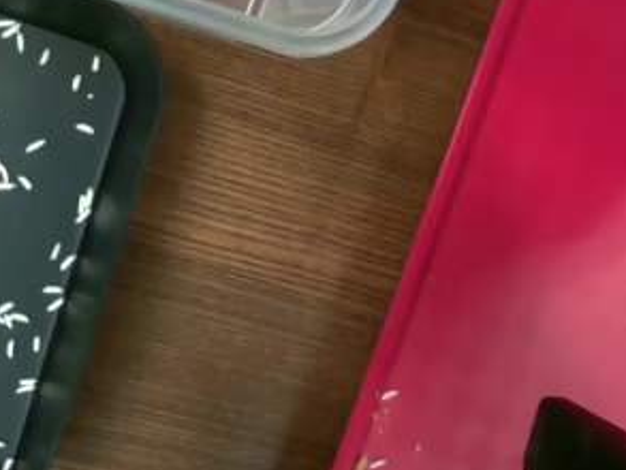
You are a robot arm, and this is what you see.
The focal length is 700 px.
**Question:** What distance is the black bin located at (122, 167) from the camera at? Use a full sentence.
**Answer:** Looking through the camera, the black bin located at (122, 167) is about 22 cm away.

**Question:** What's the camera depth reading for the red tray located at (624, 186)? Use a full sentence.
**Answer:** The camera is separated from the red tray located at (624, 186) by 28 cm.

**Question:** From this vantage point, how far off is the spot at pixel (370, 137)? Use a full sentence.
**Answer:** Seen from the camera, the spot at pixel (370, 137) lies at a depth of 25 cm.

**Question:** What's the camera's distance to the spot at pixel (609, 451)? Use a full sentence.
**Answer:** As far as I can tell, the spot at pixel (609, 451) is 9 cm from the camera.

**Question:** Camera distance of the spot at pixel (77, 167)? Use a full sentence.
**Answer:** The range from the camera to the spot at pixel (77, 167) is 22 cm.

